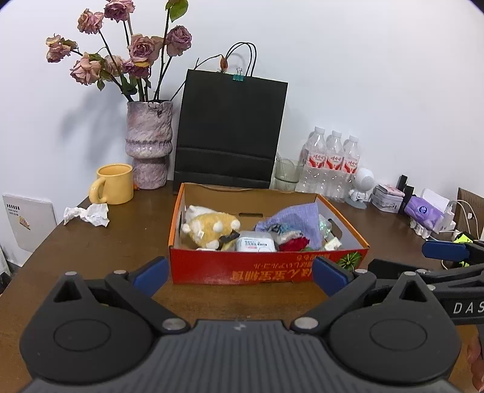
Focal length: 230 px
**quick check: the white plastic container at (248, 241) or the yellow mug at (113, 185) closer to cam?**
white plastic container

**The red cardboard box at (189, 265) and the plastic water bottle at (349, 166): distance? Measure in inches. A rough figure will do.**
23

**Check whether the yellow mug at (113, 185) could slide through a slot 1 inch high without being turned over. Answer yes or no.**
No.

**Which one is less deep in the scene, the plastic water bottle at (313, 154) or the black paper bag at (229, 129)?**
black paper bag

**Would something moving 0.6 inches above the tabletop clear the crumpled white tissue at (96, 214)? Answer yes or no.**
No.

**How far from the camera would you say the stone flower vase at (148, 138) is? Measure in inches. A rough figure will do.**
20

